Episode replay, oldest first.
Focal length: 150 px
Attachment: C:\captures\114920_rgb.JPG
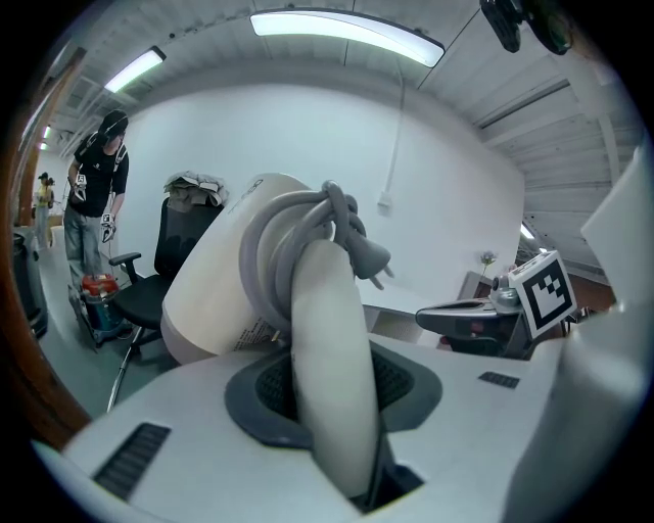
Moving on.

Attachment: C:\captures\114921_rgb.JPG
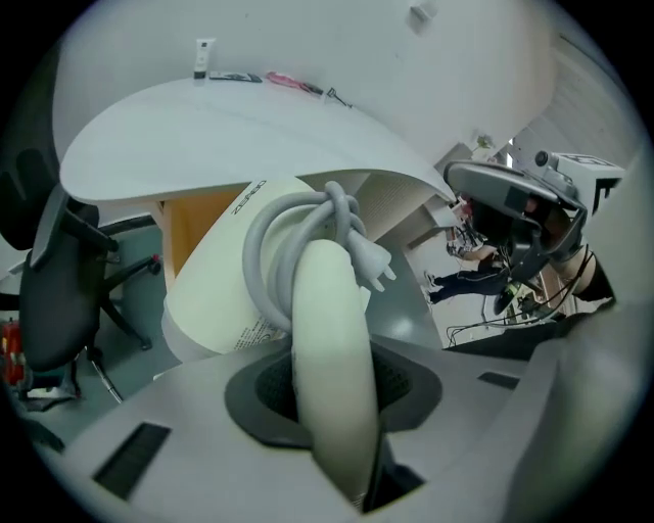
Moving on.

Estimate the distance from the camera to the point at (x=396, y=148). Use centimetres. 39.4
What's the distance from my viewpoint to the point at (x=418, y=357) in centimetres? 6.4
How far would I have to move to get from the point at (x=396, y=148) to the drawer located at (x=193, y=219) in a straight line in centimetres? 57.1
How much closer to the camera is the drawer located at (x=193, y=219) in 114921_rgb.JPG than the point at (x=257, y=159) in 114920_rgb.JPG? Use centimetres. 68.6
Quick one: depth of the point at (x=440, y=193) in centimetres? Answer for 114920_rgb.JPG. 101.2
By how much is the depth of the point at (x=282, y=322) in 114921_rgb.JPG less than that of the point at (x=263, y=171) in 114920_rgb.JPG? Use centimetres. 88.4
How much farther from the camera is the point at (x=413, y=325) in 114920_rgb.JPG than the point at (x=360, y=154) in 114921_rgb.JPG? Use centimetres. 50.5
